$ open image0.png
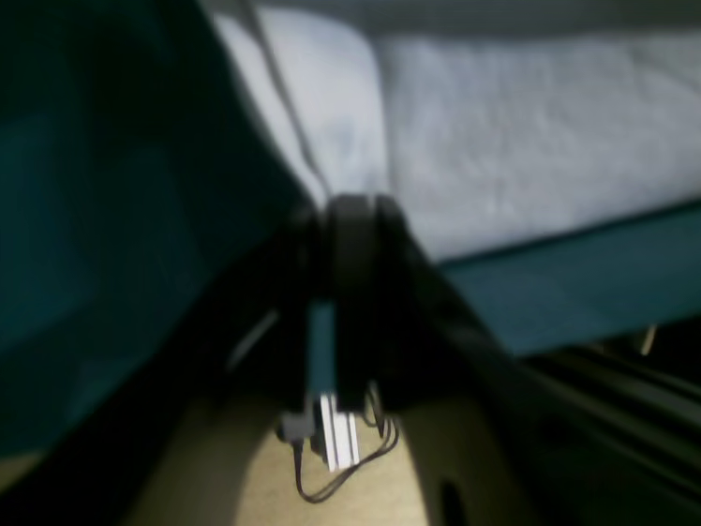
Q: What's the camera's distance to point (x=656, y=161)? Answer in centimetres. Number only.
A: 15.9
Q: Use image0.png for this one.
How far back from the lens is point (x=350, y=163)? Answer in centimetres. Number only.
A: 12.0
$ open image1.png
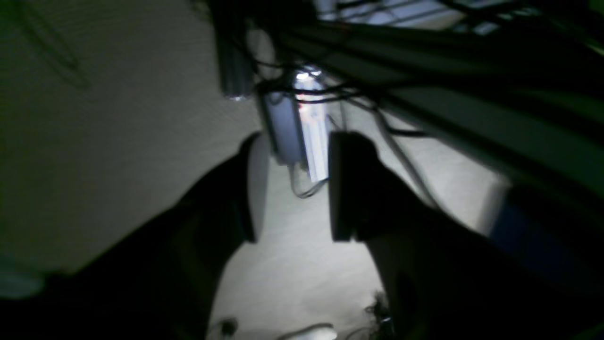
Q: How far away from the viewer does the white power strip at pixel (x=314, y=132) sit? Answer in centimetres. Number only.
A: 64.5
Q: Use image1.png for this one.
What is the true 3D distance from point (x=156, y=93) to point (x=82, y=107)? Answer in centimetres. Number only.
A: 16.2
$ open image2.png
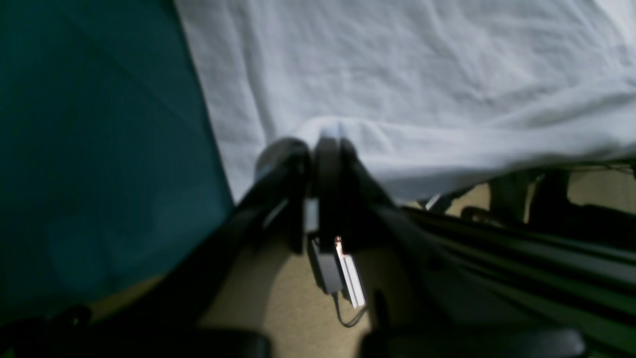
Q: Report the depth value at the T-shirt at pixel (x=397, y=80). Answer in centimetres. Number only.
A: 18.7
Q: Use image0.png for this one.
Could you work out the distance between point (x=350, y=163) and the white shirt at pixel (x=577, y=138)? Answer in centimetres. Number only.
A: 7.3
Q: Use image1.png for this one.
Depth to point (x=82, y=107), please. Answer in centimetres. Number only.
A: 57.2
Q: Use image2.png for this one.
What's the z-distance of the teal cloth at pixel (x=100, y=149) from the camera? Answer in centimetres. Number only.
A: 16.0
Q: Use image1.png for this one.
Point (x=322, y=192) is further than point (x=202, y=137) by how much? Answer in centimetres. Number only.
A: 17.5
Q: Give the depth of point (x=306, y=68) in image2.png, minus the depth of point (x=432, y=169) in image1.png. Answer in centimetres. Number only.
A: -73.1
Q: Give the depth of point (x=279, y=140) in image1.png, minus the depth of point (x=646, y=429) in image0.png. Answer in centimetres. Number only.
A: 39.4
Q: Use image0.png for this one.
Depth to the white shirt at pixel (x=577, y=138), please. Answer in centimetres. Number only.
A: 14.9
